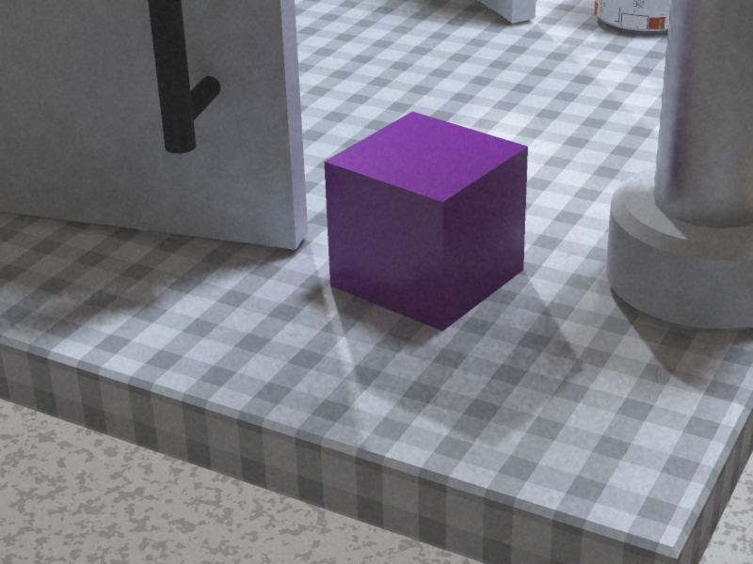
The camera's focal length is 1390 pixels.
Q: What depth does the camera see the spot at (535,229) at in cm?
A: 54.3
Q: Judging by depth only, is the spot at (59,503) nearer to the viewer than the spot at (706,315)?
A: No
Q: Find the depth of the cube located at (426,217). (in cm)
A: 46.5
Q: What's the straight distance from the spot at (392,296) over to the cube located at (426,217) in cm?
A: 4.0
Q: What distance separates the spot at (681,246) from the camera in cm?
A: 46.4
